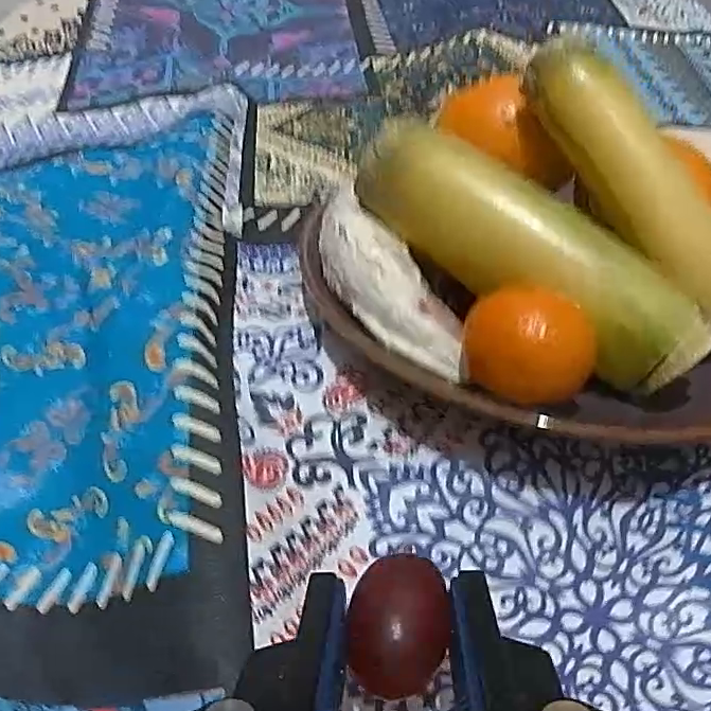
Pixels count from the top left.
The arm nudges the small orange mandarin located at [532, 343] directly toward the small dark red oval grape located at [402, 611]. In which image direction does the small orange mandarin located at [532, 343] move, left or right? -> left
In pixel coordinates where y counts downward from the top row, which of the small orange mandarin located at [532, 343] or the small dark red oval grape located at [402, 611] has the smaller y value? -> the small orange mandarin
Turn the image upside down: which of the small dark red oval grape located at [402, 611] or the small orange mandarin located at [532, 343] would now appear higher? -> the small dark red oval grape
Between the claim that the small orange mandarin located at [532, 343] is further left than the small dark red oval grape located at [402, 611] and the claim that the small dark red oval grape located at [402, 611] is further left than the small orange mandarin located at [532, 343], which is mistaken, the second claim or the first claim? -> the first claim
